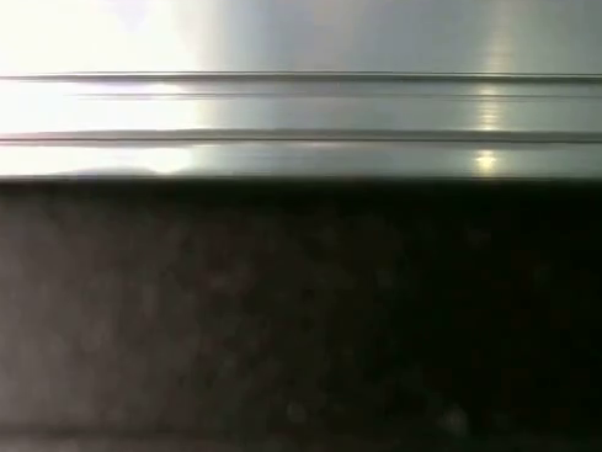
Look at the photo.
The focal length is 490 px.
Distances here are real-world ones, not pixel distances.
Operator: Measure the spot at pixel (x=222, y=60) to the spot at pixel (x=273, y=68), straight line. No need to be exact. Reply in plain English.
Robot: The distance separating the spot at pixel (x=222, y=60) and the spot at pixel (x=273, y=68) is roughly 20mm.
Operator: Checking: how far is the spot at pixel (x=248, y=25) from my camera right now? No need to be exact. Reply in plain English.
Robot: The spot at pixel (x=248, y=25) lies at roughly 187mm from the camera.
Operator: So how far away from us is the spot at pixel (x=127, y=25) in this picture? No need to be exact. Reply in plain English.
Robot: The distance between the lens and the spot at pixel (x=127, y=25) is 187mm.
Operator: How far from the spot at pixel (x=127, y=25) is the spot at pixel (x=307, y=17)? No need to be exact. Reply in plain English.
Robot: The spot at pixel (x=307, y=17) and the spot at pixel (x=127, y=25) sit about 69mm from each other.
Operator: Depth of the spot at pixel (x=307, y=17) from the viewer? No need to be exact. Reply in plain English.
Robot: Looking through the camera, the spot at pixel (x=307, y=17) is about 186mm away.
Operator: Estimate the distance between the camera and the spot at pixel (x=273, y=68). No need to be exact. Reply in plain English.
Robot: In camera coordinates, the spot at pixel (x=273, y=68) has a depth of 187mm.
